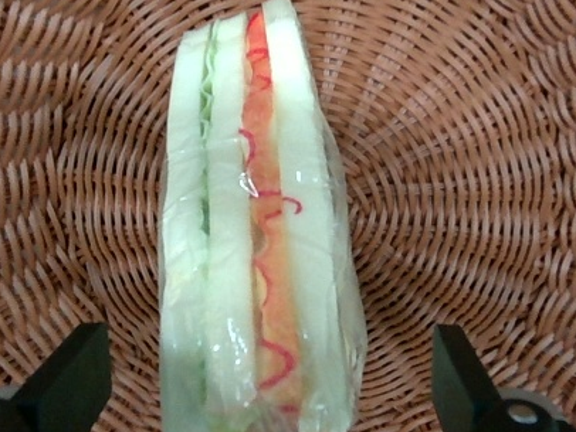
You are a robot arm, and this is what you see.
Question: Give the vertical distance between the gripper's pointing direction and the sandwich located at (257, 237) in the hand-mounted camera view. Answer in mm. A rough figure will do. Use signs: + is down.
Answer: -33

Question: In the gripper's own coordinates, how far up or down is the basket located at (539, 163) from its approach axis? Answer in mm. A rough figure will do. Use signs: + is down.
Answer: -38

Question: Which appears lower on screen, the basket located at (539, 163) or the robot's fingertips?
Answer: the robot's fingertips

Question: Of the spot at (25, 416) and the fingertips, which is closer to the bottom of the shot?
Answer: the spot at (25, 416)

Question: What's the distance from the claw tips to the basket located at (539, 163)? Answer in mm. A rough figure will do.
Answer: 137

